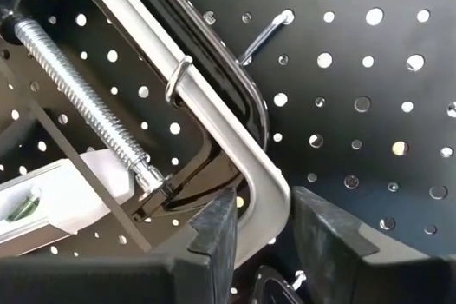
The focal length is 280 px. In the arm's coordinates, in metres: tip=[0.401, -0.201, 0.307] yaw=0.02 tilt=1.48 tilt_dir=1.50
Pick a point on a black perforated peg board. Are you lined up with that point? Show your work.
Black perforated peg board: at (390, 104)
Where the gripper would land if lowered straight down: (262, 197)
Gap right in the picture ~ 0.023 m
Gap up in the picture ~ 0.028 m
Picture right, in the arm's axes = (cos(yaw), sin(yaw)) = (cos(0.02), sin(0.02)) = (1.000, 0.020)
Picture up, in the arm's axes = (-sin(yaw), cos(yaw)) = (-0.020, 1.000)
Move = gap right * picture right + gap up * picture up = 0.023 * (1.000, 0.020) + 0.028 * (-0.020, 1.000) = (0.022, 0.028) m
New position = tip + move = (0.401, -0.201) + (0.022, 0.028) = (0.423, -0.173) m
Distance to move = sqrt(0.022**2 + 0.028**2) = 0.036 m
Lined up (within 0.02 m)? 0.036 >= 0.02, so no
